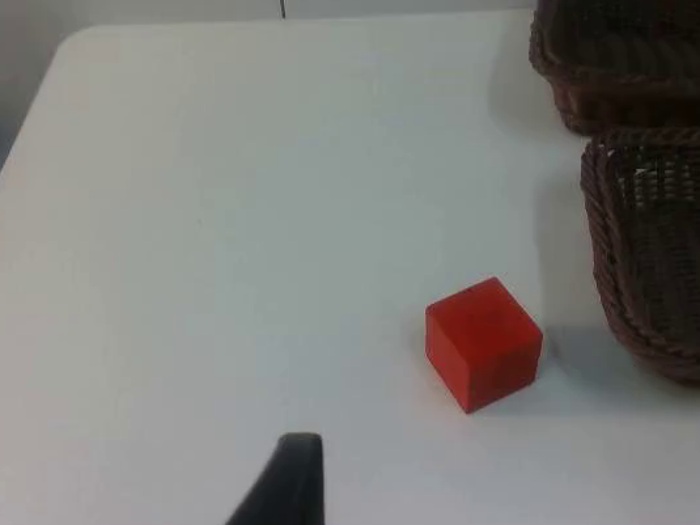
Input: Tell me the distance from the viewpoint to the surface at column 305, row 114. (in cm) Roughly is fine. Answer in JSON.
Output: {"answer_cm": 67}
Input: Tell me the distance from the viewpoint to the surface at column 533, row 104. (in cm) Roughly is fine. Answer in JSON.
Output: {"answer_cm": 67}
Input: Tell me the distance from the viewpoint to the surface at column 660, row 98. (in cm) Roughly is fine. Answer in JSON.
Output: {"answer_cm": 57}
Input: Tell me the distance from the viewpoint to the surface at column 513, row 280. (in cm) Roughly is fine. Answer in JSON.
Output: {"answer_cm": 54}
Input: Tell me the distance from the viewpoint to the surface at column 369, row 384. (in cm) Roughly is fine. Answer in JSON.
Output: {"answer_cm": 49}
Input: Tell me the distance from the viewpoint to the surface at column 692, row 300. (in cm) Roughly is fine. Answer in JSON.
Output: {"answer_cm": 50}
